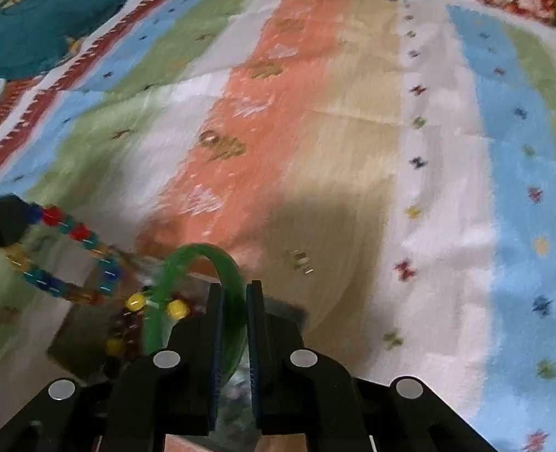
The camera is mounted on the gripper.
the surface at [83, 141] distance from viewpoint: 369 mm
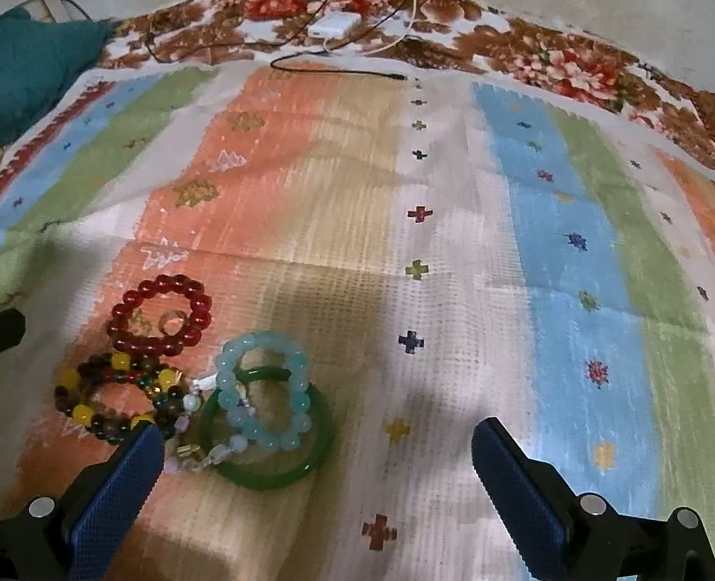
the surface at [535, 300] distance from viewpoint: 258 mm
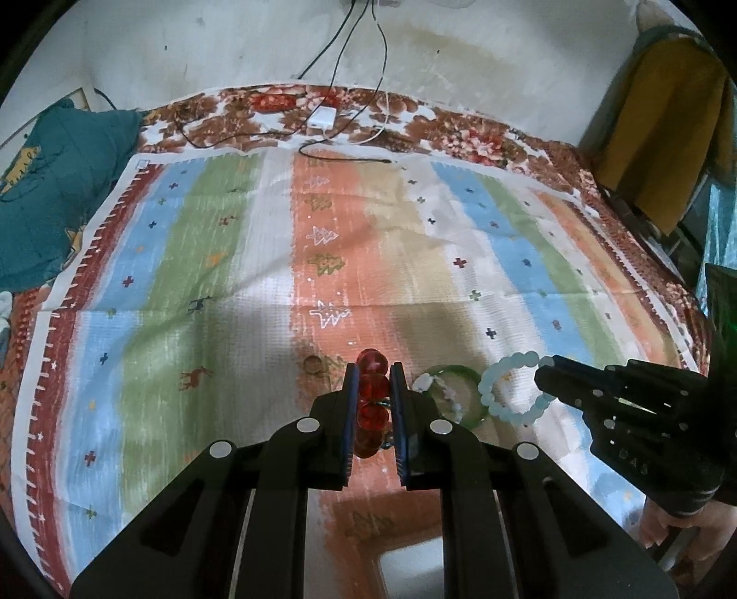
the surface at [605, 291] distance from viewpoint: 472 mm
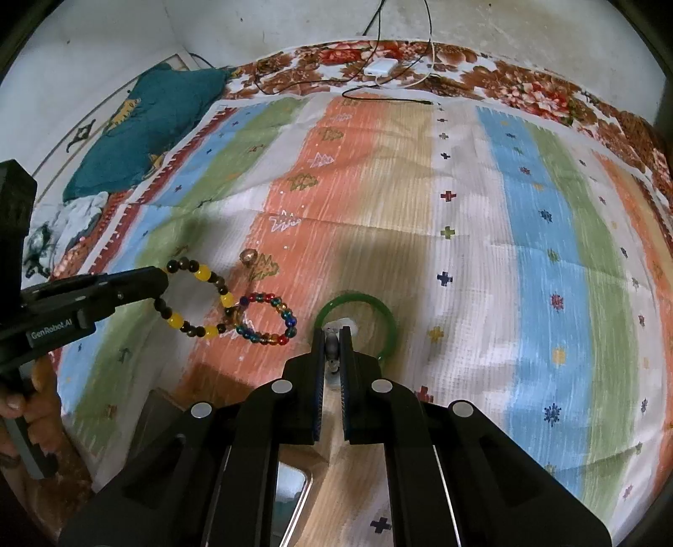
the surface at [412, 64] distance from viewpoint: 540 mm
